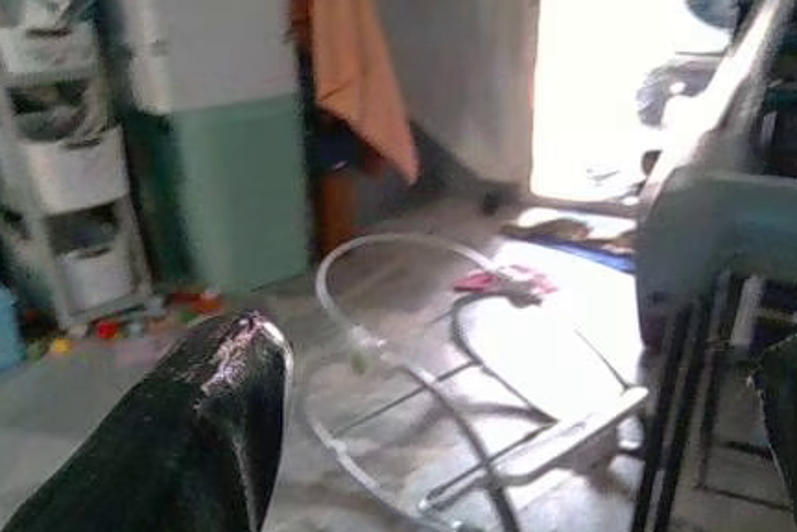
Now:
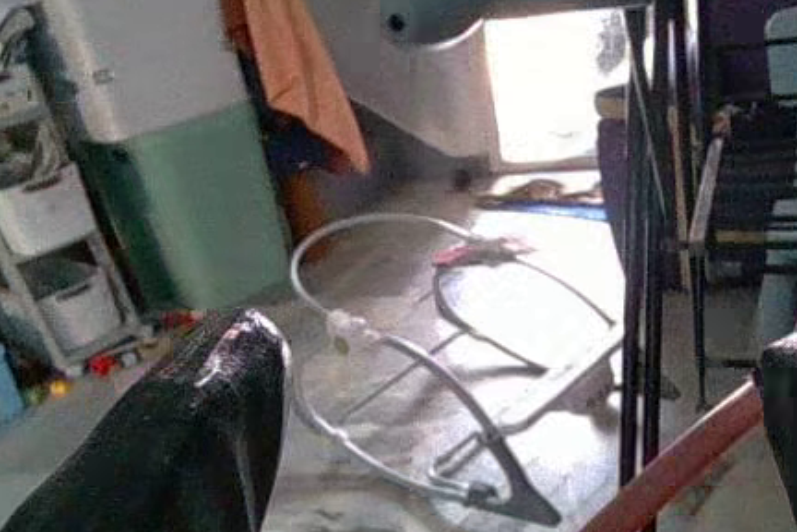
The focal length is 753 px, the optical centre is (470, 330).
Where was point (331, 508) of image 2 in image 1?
[317, 522]
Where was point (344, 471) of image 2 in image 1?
[335, 486]
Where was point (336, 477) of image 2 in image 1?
[327, 490]
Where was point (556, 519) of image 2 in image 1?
out of view
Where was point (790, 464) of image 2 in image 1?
on the gripper
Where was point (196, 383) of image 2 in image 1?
on the gripper
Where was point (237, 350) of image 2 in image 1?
on the gripper
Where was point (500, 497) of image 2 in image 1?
out of view
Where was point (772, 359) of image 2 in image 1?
on the gripper
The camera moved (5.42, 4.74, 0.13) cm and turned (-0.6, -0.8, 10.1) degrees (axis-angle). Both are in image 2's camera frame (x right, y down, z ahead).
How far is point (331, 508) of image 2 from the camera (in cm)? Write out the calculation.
In image 1: (317, 522)
Lens distortion: small
Without the rotation = (317, 522) rotated by (0.6, 0.8, -10.1) degrees = (363, 536)
Parallax in x = 363 − 331 = 32 px
Pixels from centre = 363 − 470 = -107 px
Depth = (focal length × move right − pixels from centre × move ahead) ÷ parallax = (753 × 5.42 − (-107) × 0.13) ÷ 32 = (4081.26 − (-13.91)) ÷ 32 = 4095.17 ÷ 32 = 128.0 cm
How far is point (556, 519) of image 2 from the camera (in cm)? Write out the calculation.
In image 1: out of view, so can't triangulate
Estimated depth ≈ 108.8 cm
